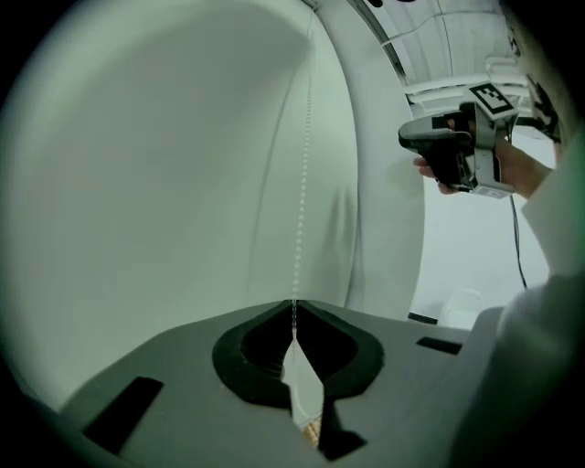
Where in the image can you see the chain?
(299, 231)

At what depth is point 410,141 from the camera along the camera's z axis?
0.147 metres
